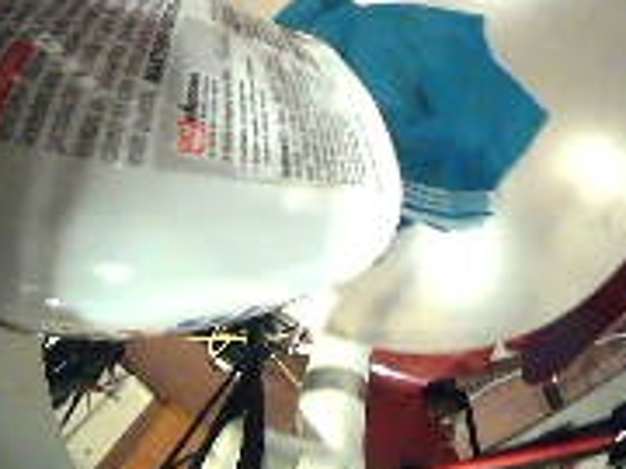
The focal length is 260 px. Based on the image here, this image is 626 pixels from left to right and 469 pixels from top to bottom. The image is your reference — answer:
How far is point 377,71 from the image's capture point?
222 mm

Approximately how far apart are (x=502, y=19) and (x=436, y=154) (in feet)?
0.648

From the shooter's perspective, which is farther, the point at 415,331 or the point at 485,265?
the point at 415,331

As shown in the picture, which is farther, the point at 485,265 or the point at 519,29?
the point at 485,265

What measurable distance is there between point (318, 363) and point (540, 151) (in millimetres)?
424

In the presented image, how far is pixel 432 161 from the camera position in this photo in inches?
9.21

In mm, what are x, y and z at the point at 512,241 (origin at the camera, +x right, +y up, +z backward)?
(264, -27, -305)

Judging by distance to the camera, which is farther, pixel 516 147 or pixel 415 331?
pixel 415 331

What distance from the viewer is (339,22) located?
20.6 cm

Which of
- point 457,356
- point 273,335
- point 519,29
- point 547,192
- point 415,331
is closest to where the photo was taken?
point 519,29

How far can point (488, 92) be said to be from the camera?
0.744ft

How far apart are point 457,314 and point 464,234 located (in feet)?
0.436

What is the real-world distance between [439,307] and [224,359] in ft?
2.035

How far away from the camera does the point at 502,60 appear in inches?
8.37

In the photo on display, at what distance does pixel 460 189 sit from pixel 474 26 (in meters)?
0.189

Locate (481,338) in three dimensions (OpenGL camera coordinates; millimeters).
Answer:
(261, -186, -381)

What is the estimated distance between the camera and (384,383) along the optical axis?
108.6 centimetres

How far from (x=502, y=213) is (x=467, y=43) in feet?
0.707

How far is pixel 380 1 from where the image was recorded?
21.5cm

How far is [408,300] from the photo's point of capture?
1.229ft

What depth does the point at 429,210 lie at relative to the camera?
248 millimetres

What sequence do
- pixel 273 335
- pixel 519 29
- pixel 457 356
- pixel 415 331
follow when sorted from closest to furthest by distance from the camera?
1. pixel 519 29
2. pixel 415 331
3. pixel 273 335
4. pixel 457 356

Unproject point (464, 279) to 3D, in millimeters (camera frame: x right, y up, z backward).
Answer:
(206, -74, -343)
